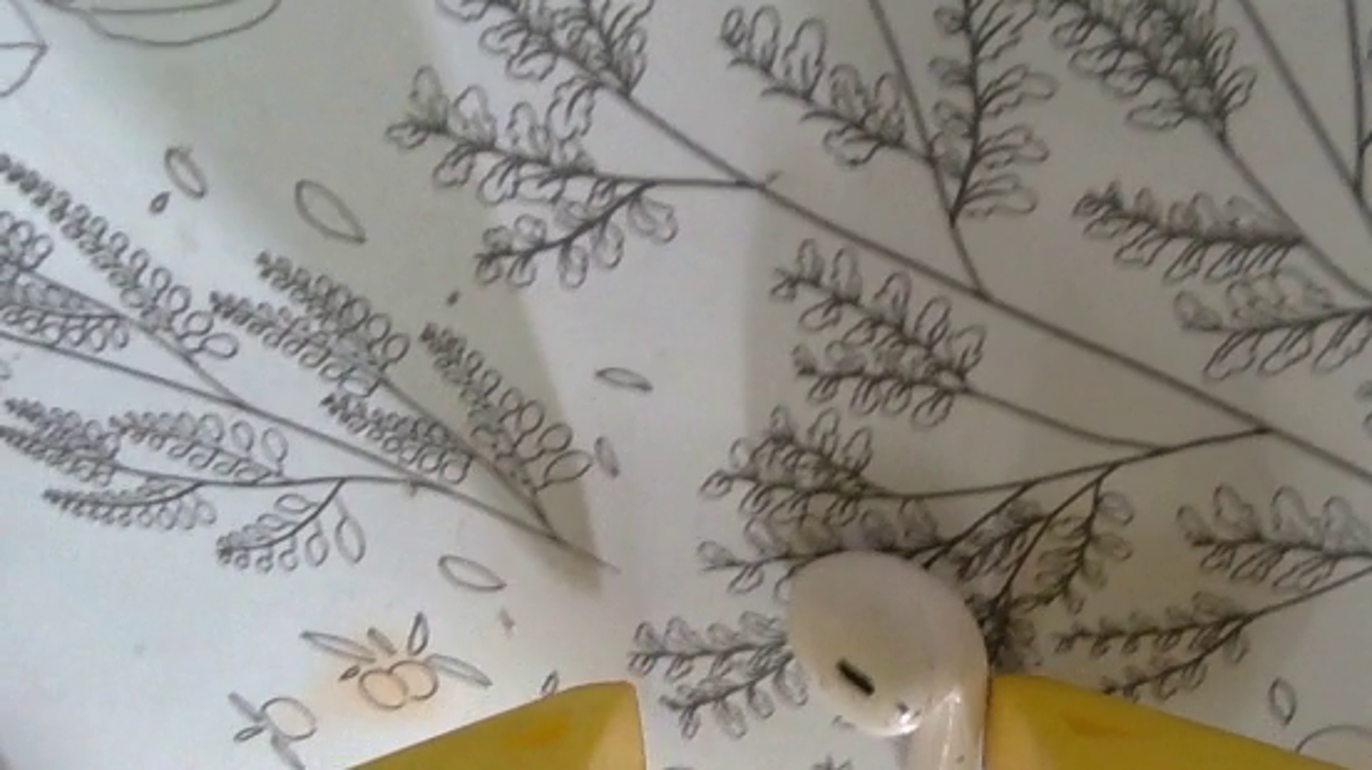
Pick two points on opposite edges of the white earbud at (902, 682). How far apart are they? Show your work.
Physical size ≈ 1.4 cm
Endpoints: (846, 719), (977, 634)
Size in the image = √((977 - 846)² + (719 - 634)²) = 156 px
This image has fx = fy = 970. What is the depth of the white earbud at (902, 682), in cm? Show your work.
Depth = focal length × physical size / size in the image = 970 × 1.4 / 156 = 8.7 cm
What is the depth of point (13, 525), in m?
0.10
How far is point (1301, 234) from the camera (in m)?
0.08
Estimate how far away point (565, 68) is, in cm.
7.8
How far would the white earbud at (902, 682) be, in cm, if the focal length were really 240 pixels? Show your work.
Depth = focal length × physical size / size in the image = 240 × 1.4 / 156 = 2.2 cm
